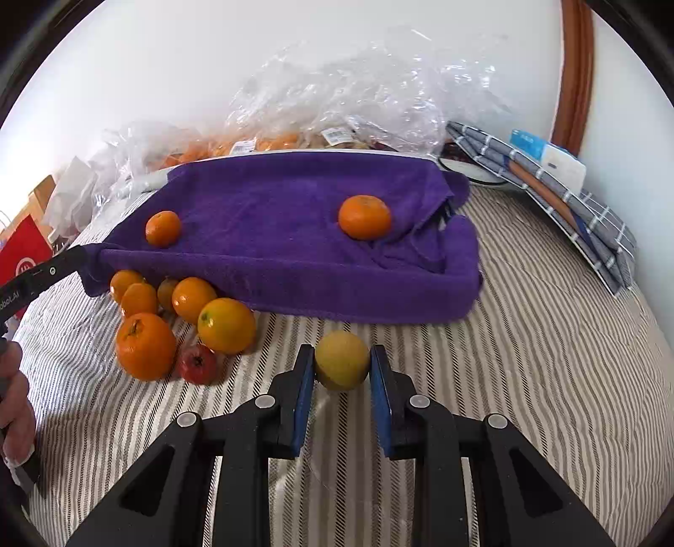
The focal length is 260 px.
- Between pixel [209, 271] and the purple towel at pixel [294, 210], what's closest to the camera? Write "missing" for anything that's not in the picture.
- pixel [209, 271]
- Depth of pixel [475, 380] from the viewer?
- about 12.8 cm
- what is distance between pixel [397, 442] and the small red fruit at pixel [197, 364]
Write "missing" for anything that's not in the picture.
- about 11.1 cm
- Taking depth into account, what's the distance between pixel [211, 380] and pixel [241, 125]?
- about 44.3 cm
